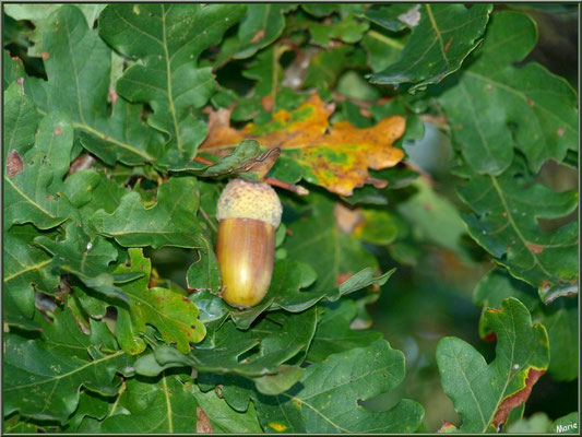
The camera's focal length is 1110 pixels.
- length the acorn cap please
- 0.6 in
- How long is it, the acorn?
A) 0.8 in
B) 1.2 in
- B
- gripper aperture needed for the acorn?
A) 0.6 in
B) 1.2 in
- A
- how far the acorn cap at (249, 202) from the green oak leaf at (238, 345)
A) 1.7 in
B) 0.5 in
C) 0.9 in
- A
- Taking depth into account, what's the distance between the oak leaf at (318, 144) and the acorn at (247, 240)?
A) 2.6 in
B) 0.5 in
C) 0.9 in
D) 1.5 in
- D
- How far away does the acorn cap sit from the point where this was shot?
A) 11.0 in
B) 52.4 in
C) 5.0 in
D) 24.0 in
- A
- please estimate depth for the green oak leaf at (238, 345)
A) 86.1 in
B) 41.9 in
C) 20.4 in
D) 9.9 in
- D
